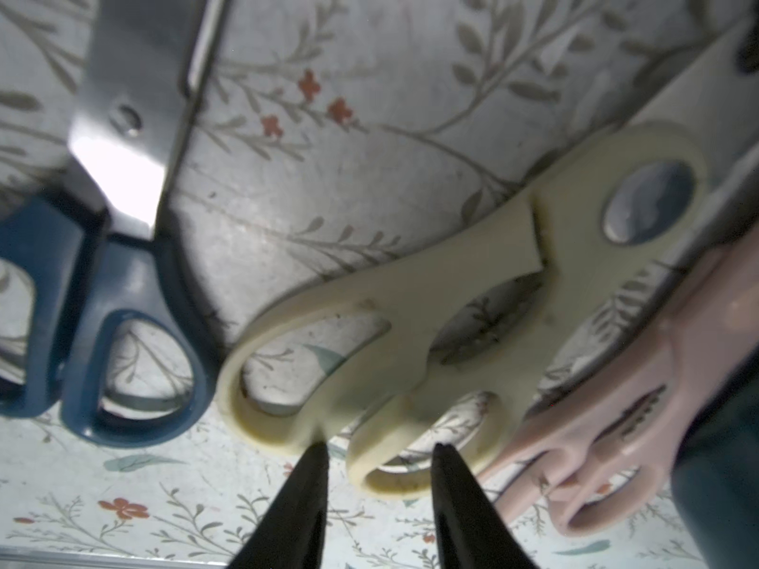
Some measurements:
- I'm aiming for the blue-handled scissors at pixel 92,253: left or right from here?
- left
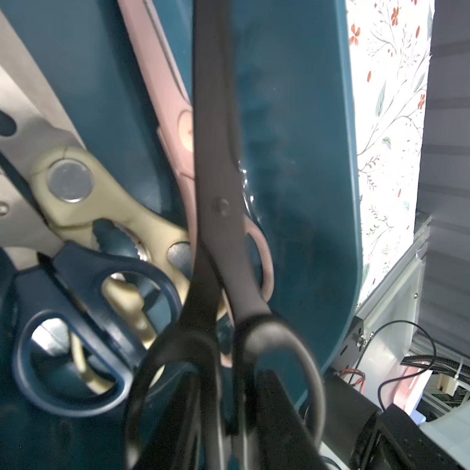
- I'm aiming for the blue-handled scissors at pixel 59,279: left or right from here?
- left
